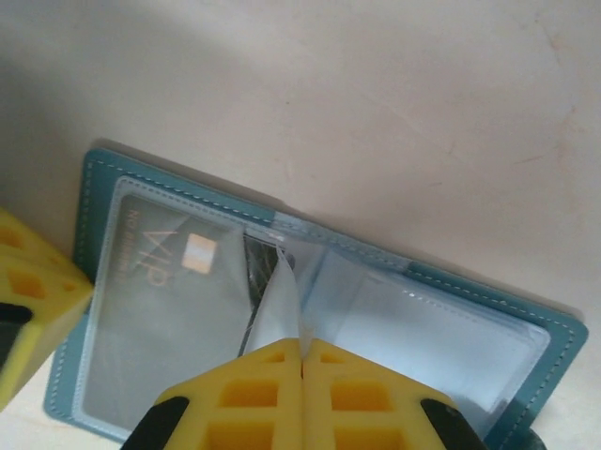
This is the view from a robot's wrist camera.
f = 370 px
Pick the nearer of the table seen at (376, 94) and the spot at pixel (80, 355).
The table seen at (376, 94), I think.
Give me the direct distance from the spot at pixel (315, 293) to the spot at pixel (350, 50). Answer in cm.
Approximately 7.0 centimetres.
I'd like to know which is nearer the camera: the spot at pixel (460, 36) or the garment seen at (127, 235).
No garment in view, so I can't say.
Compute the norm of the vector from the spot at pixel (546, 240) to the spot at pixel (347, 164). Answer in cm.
Roughly 6.2 centimetres.
